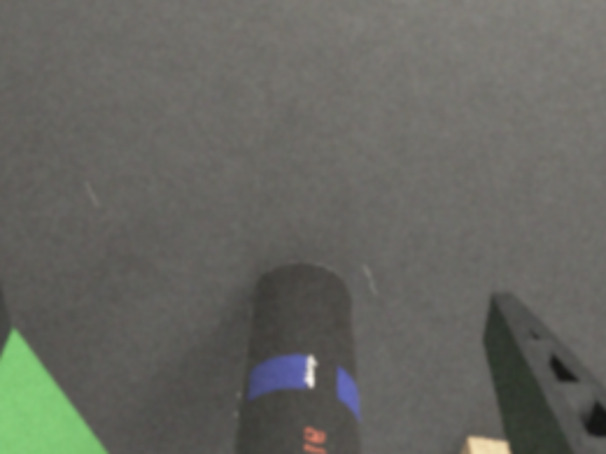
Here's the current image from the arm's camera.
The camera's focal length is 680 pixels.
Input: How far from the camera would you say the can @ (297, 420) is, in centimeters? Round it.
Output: about 26 cm
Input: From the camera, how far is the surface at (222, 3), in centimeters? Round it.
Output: about 28 cm
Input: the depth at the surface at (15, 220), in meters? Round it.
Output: about 0.34 m
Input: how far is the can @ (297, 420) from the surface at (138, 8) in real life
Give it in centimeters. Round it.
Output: about 18 cm
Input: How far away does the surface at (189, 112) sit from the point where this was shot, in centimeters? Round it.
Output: about 31 cm
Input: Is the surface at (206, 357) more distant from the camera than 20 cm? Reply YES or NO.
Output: YES
